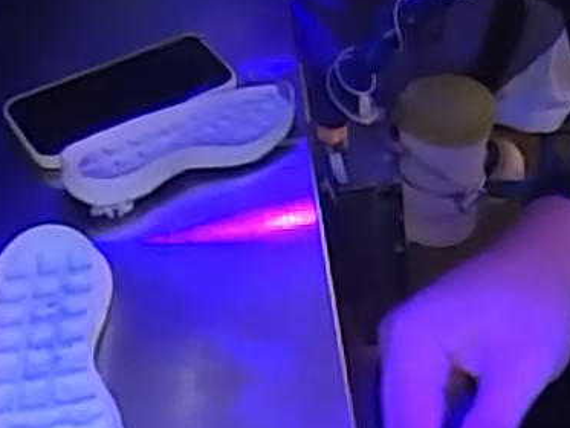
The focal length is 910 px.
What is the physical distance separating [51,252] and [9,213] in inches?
3.71

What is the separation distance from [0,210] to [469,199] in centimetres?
34.8

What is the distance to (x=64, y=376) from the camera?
0.533m

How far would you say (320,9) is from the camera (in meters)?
0.915

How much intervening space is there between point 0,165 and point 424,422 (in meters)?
0.414

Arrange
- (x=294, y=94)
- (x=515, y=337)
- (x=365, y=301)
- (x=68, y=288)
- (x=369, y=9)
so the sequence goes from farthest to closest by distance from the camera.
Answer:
(x=369, y=9) → (x=365, y=301) → (x=294, y=94) → (x=68, y=288) → (x=515, y=337)

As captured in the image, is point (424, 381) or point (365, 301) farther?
point (365, 301)

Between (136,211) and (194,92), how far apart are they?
0.113 meters

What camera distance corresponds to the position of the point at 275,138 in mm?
642

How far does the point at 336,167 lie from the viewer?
68.7 cm

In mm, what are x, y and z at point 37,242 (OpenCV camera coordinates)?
(-147, 16, 587)

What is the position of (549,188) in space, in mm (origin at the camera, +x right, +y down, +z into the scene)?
(132, -12, 440)

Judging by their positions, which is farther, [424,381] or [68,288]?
[68,288]

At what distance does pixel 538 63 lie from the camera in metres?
0.885

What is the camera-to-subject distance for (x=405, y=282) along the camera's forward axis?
78.4 cm

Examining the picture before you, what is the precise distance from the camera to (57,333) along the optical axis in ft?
1.810

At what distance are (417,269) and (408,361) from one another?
387mm

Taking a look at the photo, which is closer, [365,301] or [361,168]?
[361,168]

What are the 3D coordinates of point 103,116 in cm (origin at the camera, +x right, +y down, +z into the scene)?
(-13.1, -7.2, 69.9)

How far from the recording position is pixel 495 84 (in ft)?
2.926

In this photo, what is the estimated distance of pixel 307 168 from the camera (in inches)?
26.20

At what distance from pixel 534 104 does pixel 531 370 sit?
0.578 metres

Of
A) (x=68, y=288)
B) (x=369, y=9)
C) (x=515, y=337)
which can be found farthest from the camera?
(x=369, y=9)
